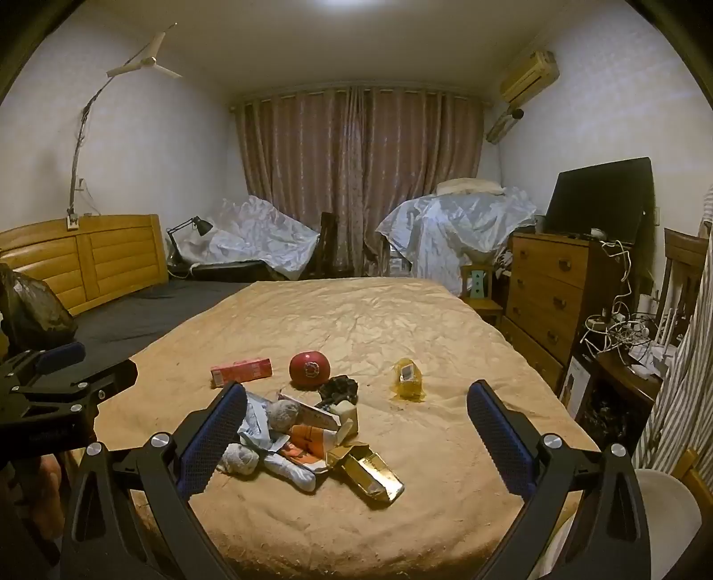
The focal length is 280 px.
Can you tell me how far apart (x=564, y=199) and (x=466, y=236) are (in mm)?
813

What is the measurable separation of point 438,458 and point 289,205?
2.686 m

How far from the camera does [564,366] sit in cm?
100.4

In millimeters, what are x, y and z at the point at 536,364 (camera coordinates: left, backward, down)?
(-1012, -1261, 343)

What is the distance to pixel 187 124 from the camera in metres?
1.668

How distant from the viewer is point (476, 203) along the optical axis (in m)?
1.988

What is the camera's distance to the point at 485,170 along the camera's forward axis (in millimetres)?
2454

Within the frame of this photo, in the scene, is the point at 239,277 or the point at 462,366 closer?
the point at 462,366

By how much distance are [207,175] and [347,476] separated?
2.750m

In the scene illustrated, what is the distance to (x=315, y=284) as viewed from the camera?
1.420 meters

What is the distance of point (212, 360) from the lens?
60.7 centimetres

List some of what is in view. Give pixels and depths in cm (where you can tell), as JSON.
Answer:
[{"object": "white bin", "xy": [669, 513]}, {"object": "gold wrapper", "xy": [372, 478], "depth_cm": 26.6}, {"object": "yellow wrapper", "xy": [408, 379], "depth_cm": 47.2}, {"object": "pink carton", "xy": [242, 370], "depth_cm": 50.4}, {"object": "red round tin", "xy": [310, 368], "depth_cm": 48.4}]

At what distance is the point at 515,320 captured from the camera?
5.130 feet

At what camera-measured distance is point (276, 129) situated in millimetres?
2372

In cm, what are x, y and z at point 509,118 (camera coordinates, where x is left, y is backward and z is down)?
(-151.1, -190.6, -181.2)

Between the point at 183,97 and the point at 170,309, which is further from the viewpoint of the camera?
the point at 183,97

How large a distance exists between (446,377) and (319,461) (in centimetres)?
32.3

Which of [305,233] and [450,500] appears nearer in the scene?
[450,500]
